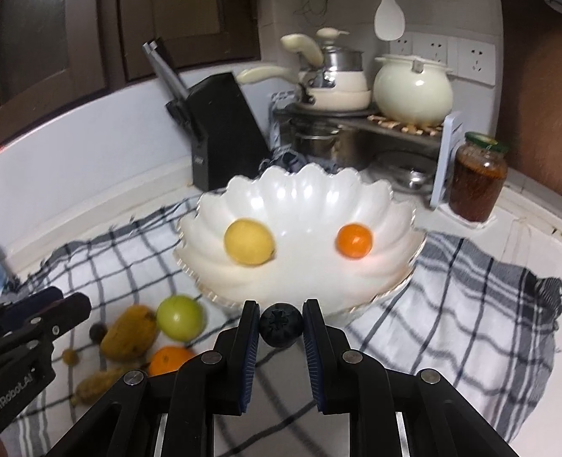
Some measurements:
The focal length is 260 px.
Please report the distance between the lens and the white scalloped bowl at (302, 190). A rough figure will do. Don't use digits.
forty centimetres

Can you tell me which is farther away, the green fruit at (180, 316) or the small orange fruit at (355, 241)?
the small orange fruit

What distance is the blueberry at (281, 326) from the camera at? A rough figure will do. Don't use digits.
eleven centimetres

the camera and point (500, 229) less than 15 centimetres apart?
no

